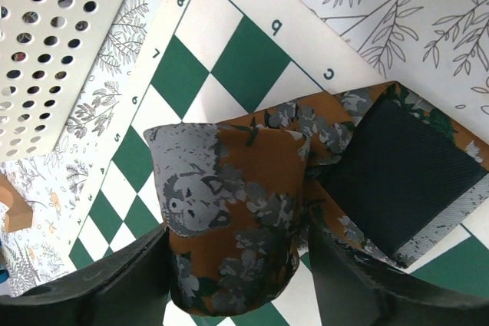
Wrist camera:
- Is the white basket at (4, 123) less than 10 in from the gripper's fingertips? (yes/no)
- yes
